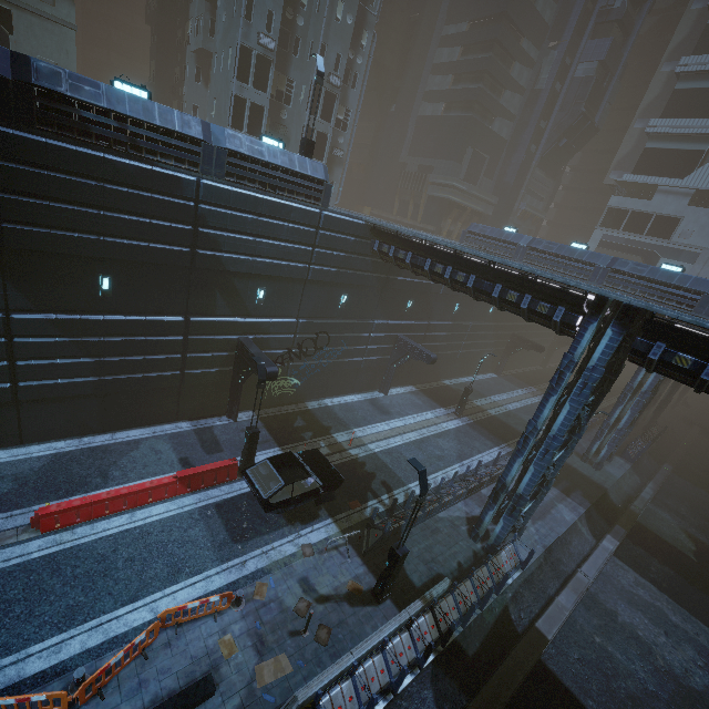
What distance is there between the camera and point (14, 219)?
11.6 metres

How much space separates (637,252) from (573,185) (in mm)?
24679

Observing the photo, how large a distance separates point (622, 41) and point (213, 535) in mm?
64420

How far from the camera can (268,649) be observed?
1062 cm

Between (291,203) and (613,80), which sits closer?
(291,203)

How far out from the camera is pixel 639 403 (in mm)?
23516

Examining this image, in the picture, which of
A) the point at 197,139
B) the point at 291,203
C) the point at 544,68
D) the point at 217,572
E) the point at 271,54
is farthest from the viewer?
the point at 544,68

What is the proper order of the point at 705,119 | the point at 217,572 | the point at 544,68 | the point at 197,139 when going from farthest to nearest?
the point at 544,68 > the point at 705,119 > the point at 197,139 > the point at 217,572

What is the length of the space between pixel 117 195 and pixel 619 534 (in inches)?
1173

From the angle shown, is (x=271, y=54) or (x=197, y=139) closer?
(x=197, y=139)

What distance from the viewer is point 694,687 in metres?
14.1

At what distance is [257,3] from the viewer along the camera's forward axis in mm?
23969

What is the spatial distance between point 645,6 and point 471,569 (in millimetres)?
62760

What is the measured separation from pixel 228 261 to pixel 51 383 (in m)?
8.70

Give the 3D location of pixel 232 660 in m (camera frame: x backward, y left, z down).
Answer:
(-10.15, 3.50, 8.77)

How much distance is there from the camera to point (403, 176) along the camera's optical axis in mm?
46719

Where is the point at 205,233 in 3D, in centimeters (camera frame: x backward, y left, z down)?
(-1527, 642, -523)

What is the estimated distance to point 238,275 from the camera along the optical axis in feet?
56.5

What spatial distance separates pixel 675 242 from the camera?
4041 centimetres

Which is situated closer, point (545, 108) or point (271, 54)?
point (271, 54)

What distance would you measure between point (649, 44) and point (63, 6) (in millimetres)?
72700

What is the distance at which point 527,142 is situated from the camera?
44.8m

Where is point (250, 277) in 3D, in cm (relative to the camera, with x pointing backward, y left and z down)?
(-1764, 515, -383)
